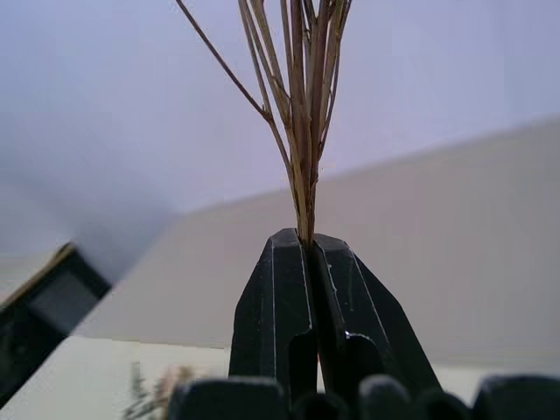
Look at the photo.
Q: the camera and the point at (146,387) less than 100 cm apart? Answer yes or no.
A: Yes
Q: The point at (299,230) vs the point at (141,405): is the first one nearer the camera? Answer yes or no.
A: Yes
Q: Which of the point at (427,388) and the point at (308,230) is at the greater distance from the camera?
A: The more distant is the point at (308,230).
Q: Could you estimate how far the point at (301,299) is from the camera in centimetres?
A: 6.5 cm, roughly.
